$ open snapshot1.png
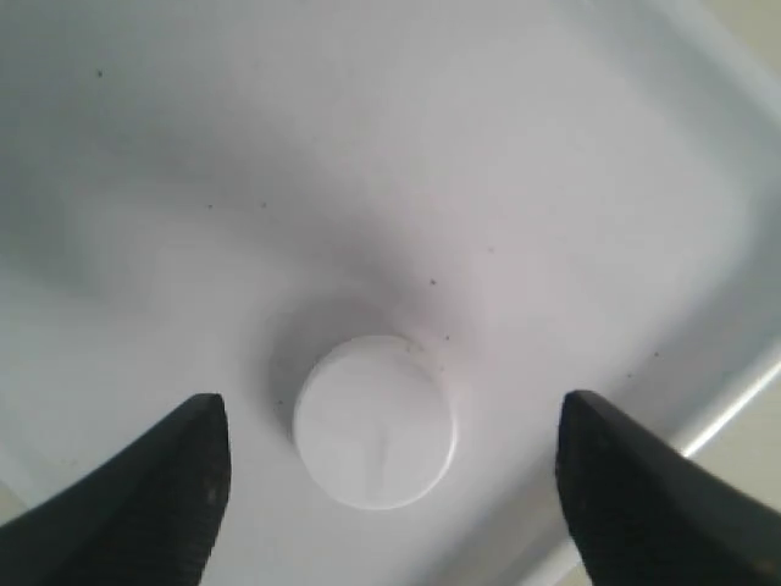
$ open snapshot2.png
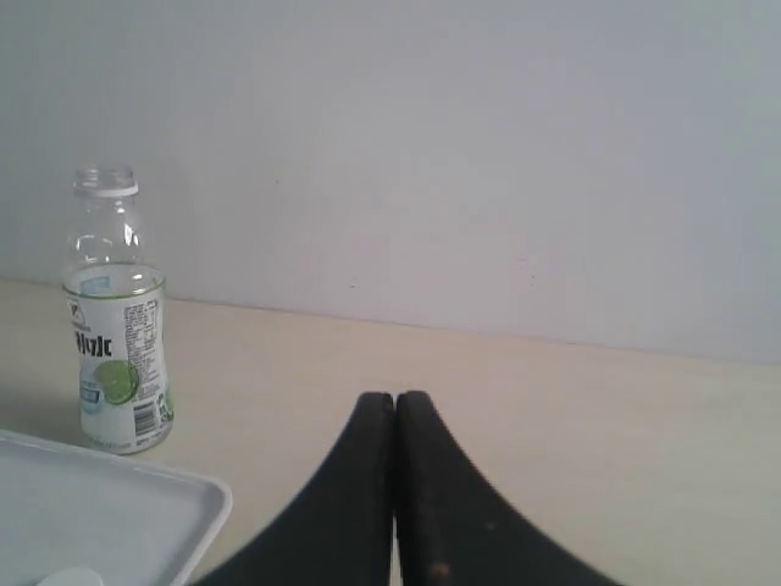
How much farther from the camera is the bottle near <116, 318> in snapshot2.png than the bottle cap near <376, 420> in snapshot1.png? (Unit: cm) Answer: 28.1cm
